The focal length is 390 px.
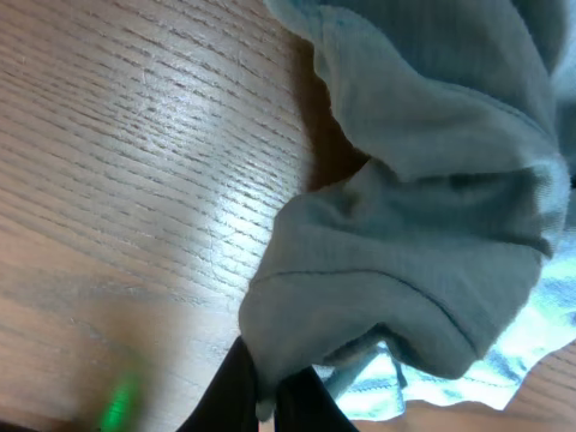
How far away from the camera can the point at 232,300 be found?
179mm

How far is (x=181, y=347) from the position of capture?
20.1 cm

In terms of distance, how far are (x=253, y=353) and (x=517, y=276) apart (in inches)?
3.25

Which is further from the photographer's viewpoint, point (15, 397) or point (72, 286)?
point (15, 397)

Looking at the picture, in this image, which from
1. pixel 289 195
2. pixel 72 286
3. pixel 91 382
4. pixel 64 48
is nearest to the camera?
pixel 64 48

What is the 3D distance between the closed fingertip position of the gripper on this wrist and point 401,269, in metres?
0.044

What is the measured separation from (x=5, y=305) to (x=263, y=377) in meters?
0.173

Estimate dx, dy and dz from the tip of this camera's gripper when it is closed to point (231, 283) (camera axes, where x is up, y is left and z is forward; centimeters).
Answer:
(0.4, 1.9, 7.7)

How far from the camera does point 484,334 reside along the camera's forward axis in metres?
0.110

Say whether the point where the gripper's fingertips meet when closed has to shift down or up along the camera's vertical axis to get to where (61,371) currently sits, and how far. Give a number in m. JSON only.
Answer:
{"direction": "down", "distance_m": 0.057}

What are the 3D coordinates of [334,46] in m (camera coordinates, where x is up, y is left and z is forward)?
(0.046, -0.012, 0.106)

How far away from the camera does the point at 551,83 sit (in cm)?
11.8

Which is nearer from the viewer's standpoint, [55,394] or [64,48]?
[64,48]

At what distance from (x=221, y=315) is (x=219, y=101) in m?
0.104

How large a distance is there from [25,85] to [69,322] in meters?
0.122

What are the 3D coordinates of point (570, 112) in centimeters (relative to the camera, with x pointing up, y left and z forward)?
(3.2, -8.7, 12.4)

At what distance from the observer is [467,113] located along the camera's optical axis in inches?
4.29

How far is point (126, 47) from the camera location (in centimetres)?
11.4

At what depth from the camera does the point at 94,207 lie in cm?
14.9

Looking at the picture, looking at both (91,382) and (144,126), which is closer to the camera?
(144,126)

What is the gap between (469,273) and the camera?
11.3cm

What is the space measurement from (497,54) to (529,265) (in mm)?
61

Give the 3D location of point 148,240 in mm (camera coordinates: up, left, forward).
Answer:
(-10, 58, 159)

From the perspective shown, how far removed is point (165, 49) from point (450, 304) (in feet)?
0.361

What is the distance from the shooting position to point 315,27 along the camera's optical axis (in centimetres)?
10.6

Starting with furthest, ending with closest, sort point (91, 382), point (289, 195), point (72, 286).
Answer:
point (91, 382)
point (72, 286)
point (289, 195)

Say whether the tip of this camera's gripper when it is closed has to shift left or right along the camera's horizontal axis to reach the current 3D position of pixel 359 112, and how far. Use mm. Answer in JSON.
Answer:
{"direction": "right", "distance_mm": 27}
